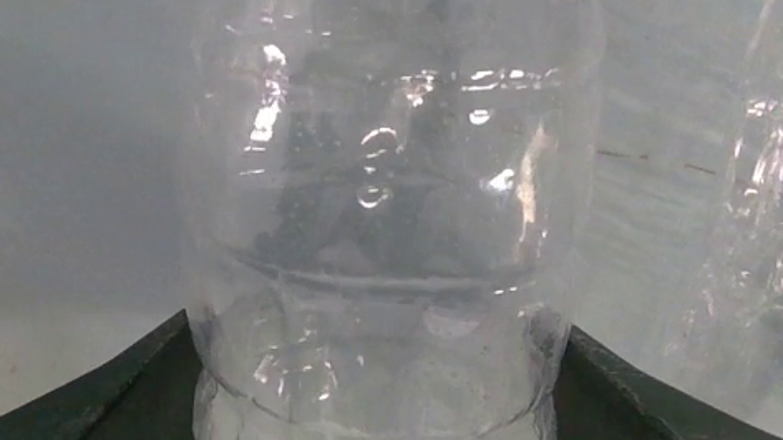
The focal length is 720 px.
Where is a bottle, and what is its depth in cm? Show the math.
Pixel: (393, 130)
Opposite edges: (186, 237), (573, 237)
Apparent size = 573 - 186 = 387 px
True size ≈ 8.1 cm
Distance = focal length × true size / apparent size = 720 × 8.1 / 387 = 15.1 cm
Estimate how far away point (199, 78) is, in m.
0.14
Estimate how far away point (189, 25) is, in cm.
13.1
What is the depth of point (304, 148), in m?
0.14
